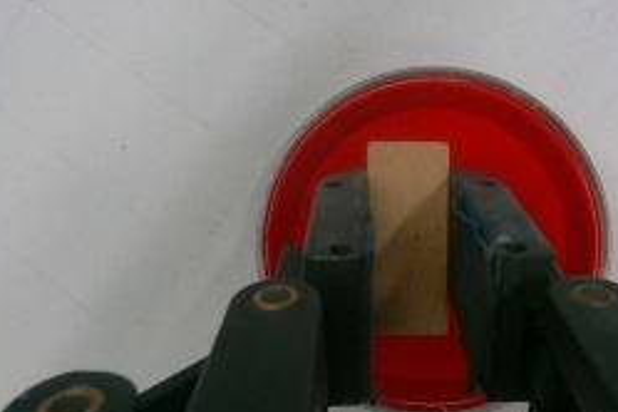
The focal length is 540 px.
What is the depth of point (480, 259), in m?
0.08
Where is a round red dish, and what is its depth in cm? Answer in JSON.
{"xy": [433, 105], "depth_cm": 12.2}
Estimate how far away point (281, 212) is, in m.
0.12
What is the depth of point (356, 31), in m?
0.14
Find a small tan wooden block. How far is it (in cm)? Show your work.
Pixel: (408, 167)
Edge pixels: (408, 142), (408, 333)
Apparent span = 333 - 142 = 191 px
Physical span ≈ 3.6 cm
Depth = focal length · physical span / apparent span = 540 · 3.6 / 191 = 10.2 cm
